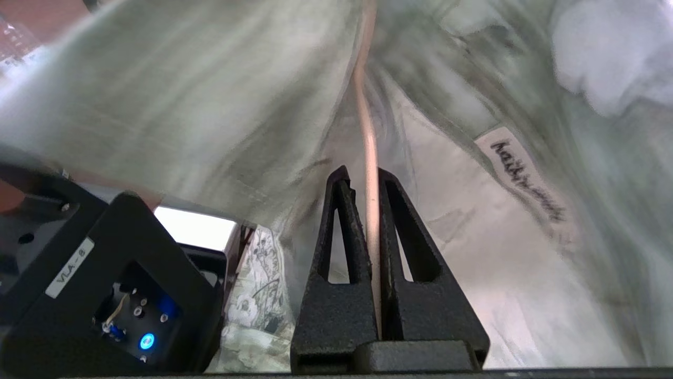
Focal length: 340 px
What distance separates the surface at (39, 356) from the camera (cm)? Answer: 22.4 cm
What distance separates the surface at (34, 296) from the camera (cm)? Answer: 22.1 cm
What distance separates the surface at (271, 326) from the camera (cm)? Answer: 39.5 cm
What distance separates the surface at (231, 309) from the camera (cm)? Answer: 43.6 cm
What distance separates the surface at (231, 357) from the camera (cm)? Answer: 38.9 cm
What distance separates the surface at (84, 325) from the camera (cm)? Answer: 25.4 cm
